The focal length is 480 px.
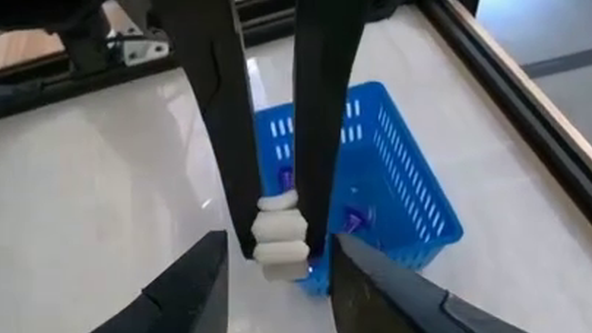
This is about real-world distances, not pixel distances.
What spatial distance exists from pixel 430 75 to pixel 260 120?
0.625ft

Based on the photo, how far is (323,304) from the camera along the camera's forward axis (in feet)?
1.11

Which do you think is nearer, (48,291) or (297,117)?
(297,117)

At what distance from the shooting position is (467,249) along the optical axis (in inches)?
13.94

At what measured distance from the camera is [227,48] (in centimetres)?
10.5

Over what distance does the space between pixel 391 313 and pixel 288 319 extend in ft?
0.89

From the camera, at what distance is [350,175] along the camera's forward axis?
404 millimetres

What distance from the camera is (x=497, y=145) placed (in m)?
0.41

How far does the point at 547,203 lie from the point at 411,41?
8.76 inches

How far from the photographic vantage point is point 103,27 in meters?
0.51

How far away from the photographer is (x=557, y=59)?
5.584ft

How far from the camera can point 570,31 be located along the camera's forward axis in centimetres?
178.4

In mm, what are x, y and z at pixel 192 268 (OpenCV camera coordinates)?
(-19, 18, 82)

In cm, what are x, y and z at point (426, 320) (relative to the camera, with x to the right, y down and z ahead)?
(1.8, 2.2, 6.9)

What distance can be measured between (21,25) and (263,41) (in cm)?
41.2

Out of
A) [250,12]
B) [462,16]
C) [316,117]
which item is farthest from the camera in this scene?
[250,12]

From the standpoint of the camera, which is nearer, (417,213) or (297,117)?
(297,117)

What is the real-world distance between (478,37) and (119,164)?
371 millimetres

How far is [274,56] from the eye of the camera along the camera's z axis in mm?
526

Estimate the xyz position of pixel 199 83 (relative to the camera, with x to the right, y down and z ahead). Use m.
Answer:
(-0.022, -0.019, 0.107)

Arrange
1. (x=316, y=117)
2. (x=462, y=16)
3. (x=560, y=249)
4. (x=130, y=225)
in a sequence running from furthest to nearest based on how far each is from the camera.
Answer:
(x=462, y=16)
(x=130, y=225)
(x=560, y=249)
(x=316, y=117)

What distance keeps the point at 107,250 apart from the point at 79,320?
6.2 cm

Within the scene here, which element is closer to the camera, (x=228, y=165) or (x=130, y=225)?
(x=228, y=165)
